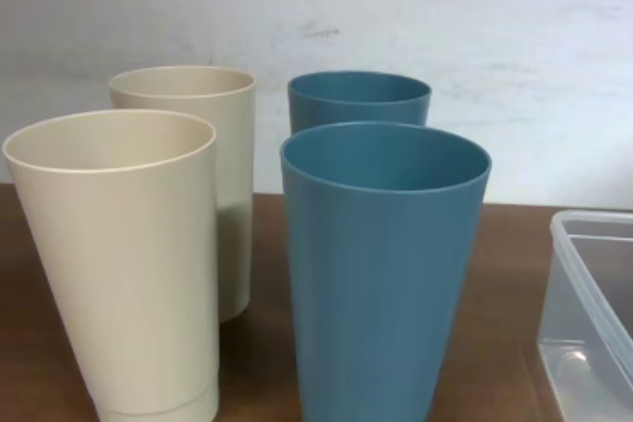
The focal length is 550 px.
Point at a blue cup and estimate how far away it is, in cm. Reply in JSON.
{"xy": [351, 249], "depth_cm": 21.7}
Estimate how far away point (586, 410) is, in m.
0.30
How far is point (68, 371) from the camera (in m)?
0.36
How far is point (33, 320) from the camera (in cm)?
40.8
